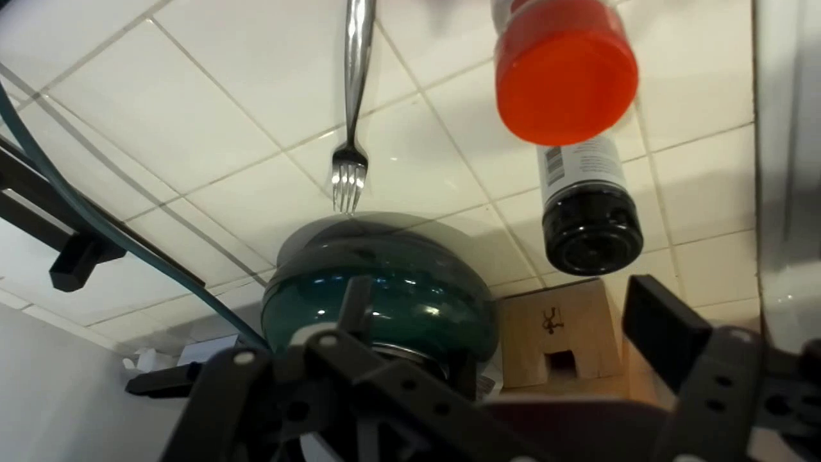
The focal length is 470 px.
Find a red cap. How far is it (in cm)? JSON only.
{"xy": [566, 59], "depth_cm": 13.6}
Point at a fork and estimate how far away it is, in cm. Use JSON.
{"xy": [349, 161], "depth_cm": 32.3}
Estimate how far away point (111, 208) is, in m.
0.404
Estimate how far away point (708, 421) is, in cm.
8.0
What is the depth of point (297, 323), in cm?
37.4
